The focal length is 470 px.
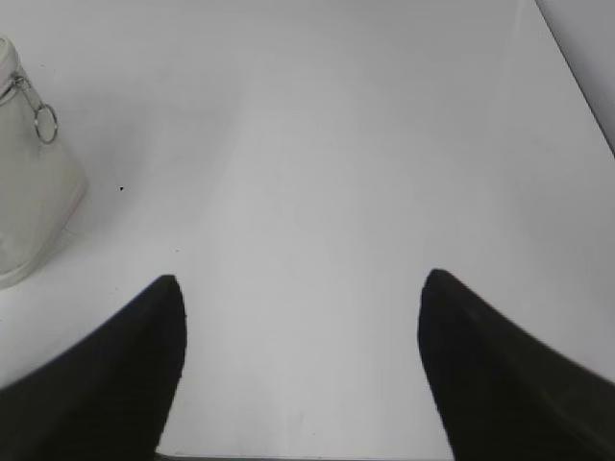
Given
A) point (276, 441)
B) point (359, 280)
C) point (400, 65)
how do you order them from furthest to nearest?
point (400, 65) → point (359, 280) → point (276, 441)

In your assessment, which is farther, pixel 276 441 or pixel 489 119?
pixel 489 119

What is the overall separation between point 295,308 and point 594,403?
0.29 metres

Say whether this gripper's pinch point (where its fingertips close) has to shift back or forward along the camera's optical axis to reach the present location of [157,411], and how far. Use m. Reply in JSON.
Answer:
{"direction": "back", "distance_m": 0.021}

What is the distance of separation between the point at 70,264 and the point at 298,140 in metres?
0.22

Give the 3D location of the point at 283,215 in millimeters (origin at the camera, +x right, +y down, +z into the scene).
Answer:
(-22, 2, 396)

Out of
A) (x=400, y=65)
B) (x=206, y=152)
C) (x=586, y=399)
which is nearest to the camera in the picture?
(x=586, y=399)

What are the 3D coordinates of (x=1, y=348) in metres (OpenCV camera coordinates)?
(-0.219, 0.096, 0.337)

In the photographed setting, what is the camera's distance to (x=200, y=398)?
0.31 m

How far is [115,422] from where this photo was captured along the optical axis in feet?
0.26

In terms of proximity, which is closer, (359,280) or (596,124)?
(359,280)

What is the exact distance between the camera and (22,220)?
33.4 cm

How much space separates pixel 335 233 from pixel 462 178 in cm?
12.6

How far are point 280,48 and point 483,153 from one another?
253mm

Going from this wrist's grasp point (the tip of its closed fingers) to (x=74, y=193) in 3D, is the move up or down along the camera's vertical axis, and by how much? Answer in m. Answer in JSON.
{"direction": "up", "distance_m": 0.042}

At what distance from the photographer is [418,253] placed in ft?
1.22

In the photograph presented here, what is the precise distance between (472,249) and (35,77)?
0.48 m

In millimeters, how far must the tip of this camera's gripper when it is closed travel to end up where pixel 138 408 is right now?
45

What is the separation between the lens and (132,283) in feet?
1.19

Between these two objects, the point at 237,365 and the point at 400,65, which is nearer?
the point at 237,365

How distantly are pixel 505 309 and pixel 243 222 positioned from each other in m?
0.21

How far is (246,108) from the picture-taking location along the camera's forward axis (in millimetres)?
476

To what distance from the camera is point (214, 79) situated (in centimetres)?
50.4

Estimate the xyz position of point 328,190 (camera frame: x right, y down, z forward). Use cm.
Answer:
(1.6, -2.0, 41.0)

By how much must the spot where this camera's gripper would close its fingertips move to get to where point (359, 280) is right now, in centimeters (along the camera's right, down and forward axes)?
(3.9, 2.6, 23.6)

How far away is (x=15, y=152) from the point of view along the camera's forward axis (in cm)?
31.4

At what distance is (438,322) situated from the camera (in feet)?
0.35
